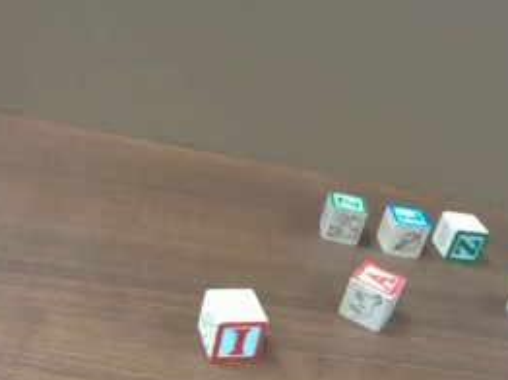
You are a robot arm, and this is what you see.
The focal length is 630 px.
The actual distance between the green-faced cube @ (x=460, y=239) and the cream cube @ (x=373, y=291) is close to 147 mm.
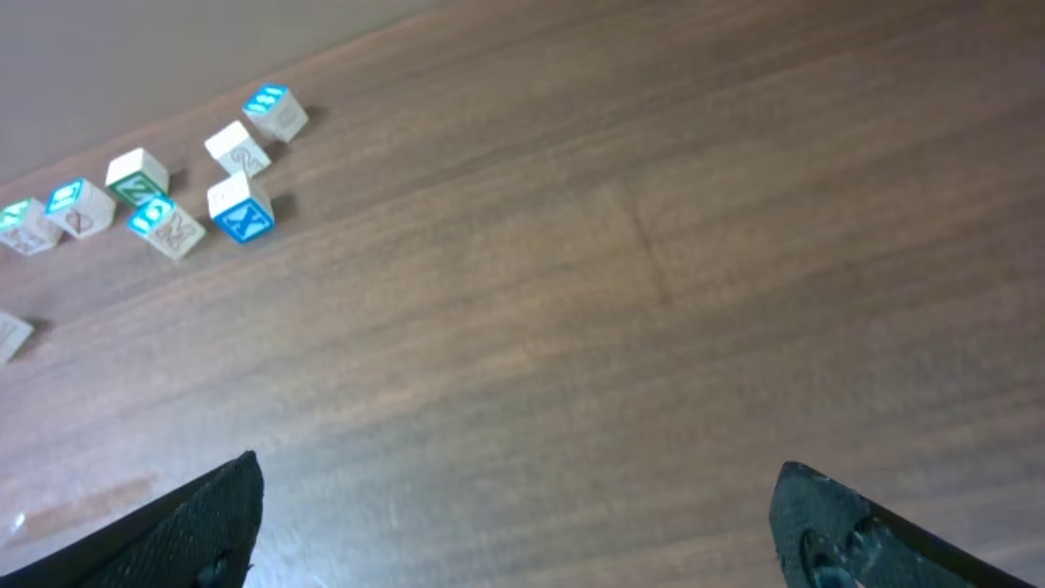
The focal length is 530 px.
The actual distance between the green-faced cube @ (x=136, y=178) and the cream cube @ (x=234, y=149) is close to 93 mm.
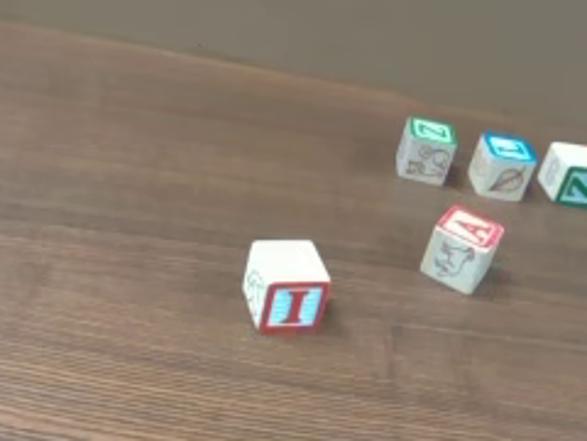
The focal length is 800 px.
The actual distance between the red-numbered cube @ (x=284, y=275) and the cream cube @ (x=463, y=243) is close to 108 mm.
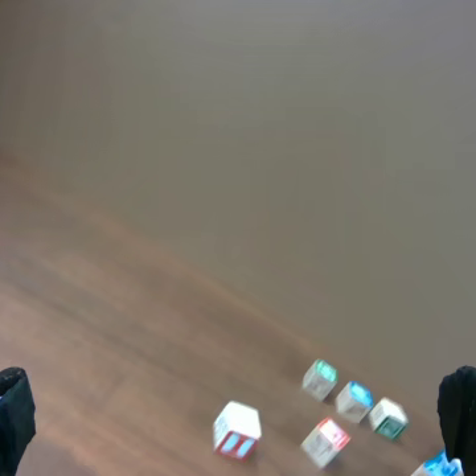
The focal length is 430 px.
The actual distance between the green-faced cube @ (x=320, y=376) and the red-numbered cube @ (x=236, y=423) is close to 184 mm.
